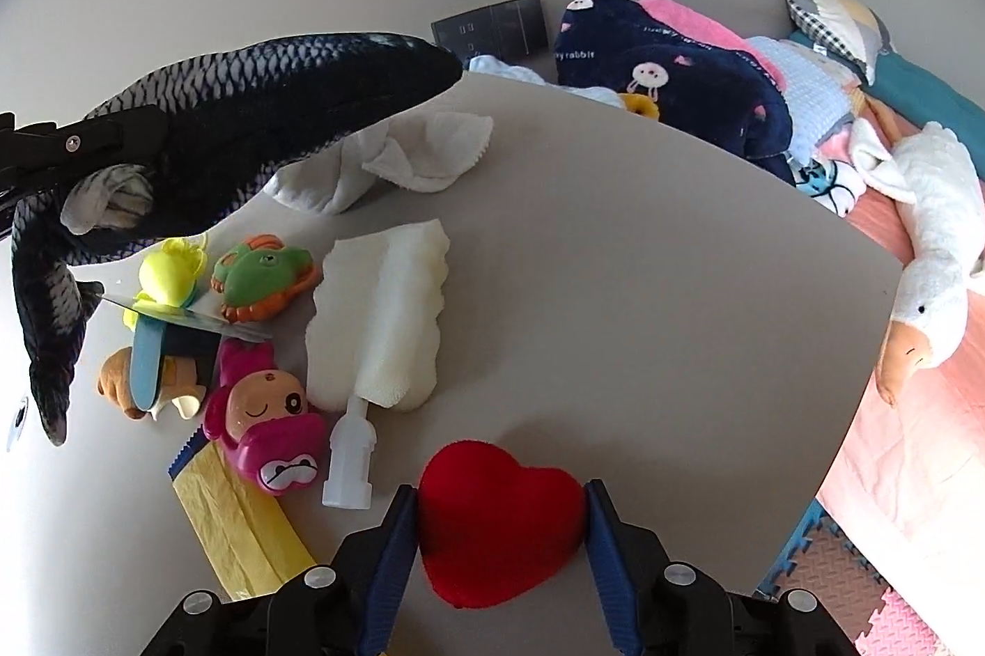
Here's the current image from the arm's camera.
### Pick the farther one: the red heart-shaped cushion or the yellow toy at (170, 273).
In terms of distance to the camera, between the red heart-shaped cushion and the yellow toy at (170, 273) the larger belongs to the yellow toy.

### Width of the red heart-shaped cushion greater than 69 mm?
no

